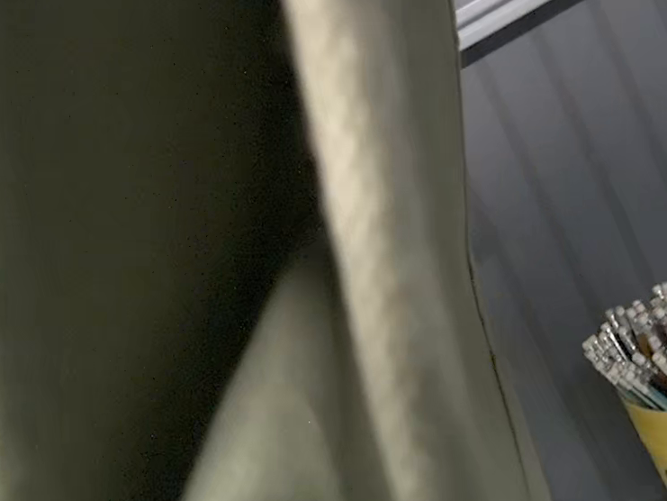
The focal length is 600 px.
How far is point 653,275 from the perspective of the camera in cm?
54.5

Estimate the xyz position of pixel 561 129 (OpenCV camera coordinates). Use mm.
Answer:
(202, -101, 523)

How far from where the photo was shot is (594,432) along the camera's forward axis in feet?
1.85

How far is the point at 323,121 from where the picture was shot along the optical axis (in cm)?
5.3

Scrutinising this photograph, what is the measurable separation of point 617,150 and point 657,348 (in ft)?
0.61

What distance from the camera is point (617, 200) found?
53.4 cm

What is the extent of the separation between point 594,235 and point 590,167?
5.8cm

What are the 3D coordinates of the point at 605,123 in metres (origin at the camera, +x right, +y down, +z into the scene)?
(0.242, -0.106, 0.524)

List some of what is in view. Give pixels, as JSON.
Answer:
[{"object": "cloth", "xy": [143, 132]}]

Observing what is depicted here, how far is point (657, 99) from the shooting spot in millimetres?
522

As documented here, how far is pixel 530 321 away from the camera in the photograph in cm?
54.8

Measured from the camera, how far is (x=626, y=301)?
54.7 cm

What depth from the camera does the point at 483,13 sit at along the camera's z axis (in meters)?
0.50
